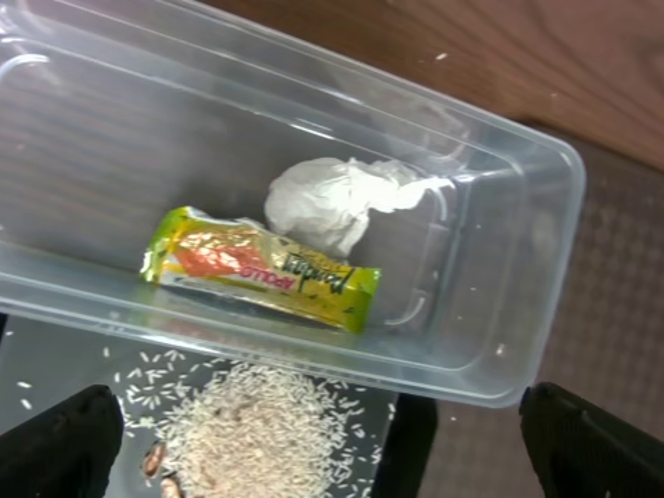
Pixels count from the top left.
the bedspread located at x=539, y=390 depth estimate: bedspread not found
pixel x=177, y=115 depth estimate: 10.6 inches
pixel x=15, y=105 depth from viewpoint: 9.7 inches
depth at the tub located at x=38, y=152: 9.9 inches
